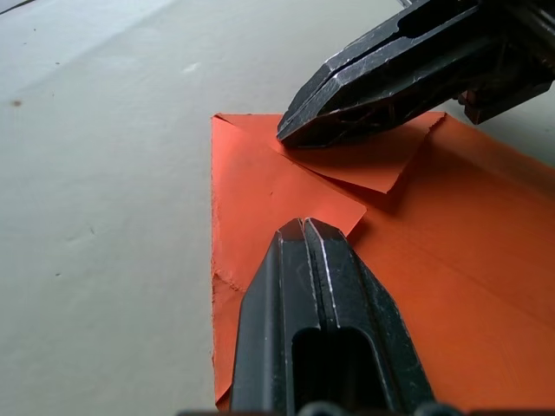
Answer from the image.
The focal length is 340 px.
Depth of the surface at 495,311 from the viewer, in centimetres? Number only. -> 9.7
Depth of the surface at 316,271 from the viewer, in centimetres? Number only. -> 7.0
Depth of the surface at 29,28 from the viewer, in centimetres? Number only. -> 17.3
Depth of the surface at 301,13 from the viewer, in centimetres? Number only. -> 18.7
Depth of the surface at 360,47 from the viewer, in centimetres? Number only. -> 11.1
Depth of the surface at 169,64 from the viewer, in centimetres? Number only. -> 16.1
